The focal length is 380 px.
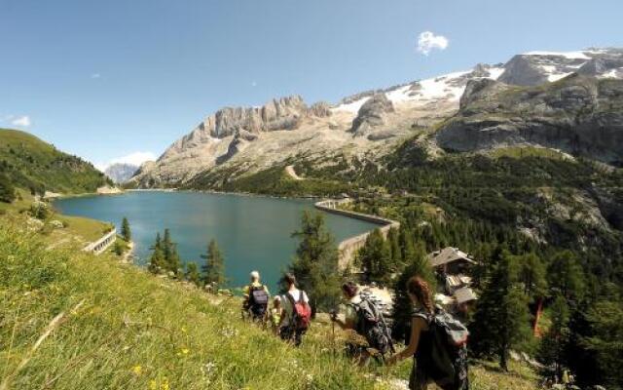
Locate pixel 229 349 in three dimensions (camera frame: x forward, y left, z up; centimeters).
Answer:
(498, 109, -204)

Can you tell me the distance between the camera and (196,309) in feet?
29.5

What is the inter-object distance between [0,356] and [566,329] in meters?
44.2

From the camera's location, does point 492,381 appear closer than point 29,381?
No

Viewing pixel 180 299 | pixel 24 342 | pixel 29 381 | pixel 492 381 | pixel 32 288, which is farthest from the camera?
pixel 492 381

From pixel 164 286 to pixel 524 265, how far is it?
66805mm

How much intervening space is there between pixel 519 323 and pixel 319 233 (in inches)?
880

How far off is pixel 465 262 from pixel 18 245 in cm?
7745

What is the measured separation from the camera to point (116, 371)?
8.61ft

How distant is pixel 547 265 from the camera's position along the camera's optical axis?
245 ft

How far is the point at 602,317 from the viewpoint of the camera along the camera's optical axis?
32.9 metres

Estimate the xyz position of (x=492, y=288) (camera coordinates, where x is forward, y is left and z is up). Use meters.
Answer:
(39.88, -19.15, -9.86)

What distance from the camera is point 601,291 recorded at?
63.8m

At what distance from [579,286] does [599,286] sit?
1371 cm

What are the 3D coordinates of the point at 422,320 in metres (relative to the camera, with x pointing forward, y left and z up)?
(5.98, -1.77, -1.99)

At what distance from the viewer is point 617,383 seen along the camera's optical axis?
27.4 metres

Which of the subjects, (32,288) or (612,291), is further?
(612,291)

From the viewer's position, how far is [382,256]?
223ft

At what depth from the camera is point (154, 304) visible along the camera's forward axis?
6.63 meters

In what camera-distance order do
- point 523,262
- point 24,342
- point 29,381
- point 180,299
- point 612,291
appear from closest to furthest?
point 29,381
point 24,342
point 180,299
point 612,291
point 523,262

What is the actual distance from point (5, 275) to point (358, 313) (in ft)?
20.4

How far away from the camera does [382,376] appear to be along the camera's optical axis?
5.79 metres

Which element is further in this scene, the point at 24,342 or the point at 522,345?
the point at 522,345
